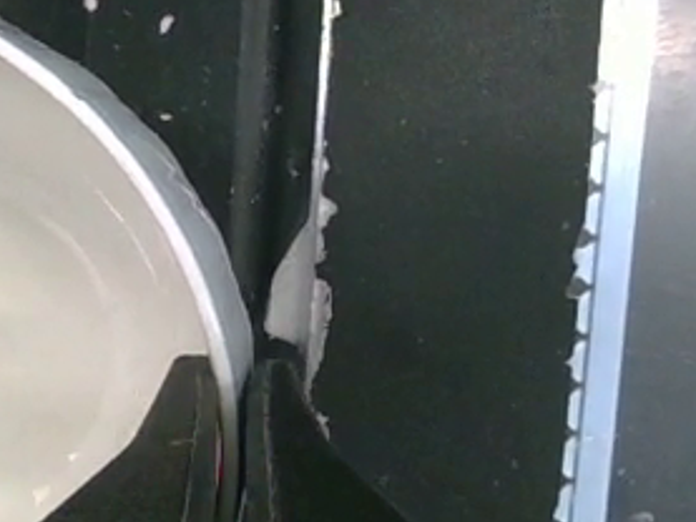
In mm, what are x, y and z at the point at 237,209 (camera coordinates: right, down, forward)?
(-26, -12, 251)

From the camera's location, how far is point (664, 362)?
23.9 centimetres

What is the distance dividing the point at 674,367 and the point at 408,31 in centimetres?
9.3

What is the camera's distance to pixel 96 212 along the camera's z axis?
6.63 inches

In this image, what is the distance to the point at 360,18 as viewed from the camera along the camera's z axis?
239mm

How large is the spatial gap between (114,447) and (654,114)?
133 millimetres

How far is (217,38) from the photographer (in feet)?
0.809

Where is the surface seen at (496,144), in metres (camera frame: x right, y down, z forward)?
(0.032, -0.026, 0.238)

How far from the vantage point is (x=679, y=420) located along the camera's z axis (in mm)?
240

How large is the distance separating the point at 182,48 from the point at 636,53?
0.331 feet

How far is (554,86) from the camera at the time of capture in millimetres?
235

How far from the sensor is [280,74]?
245 mm

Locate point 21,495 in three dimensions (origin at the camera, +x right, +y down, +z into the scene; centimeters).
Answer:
(-5.6, 4.0, 18.2)

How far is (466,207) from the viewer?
0.241 meters

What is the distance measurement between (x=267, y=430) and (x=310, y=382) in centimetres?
13.9

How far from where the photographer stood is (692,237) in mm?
236

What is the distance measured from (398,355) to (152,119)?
7.9 centimetres
